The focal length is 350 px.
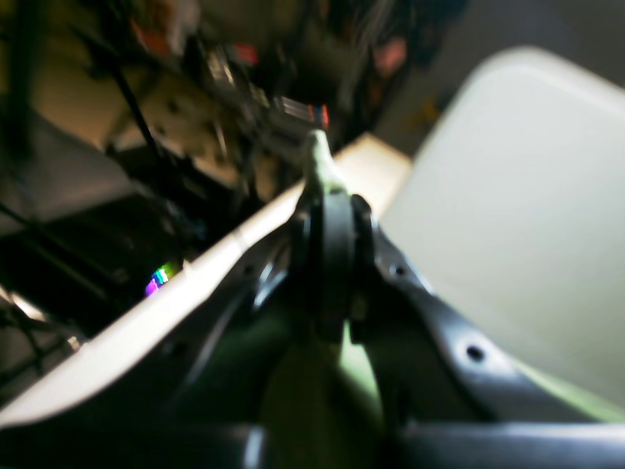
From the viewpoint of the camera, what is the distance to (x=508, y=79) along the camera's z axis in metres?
0.451

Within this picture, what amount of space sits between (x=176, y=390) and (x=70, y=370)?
1.500 ft

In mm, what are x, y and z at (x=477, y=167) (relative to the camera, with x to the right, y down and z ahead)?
(237, -97, 500)

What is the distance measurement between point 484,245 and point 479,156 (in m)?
0.138

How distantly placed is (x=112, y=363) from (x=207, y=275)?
19.7cm

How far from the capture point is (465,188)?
1.697 feet

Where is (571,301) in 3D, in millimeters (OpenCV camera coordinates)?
(391, 102, 516)

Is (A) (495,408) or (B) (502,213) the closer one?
(A) (495,408)

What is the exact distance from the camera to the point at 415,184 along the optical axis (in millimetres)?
545

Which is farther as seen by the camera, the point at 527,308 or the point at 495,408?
the point at 527,308

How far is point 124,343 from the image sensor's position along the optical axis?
45.5 cm

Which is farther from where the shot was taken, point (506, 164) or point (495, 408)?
point (506, 164)

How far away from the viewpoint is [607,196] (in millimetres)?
452

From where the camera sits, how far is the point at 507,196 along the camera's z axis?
1.635 feet

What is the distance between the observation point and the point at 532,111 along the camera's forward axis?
0.453 meters

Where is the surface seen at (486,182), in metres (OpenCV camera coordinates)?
(0.251, -0.075, 0.503)

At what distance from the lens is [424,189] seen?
541 millimetres

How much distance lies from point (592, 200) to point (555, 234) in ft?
0.205

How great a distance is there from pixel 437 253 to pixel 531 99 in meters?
0.254

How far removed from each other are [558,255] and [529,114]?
206mm

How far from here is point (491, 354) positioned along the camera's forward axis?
2.40 inches
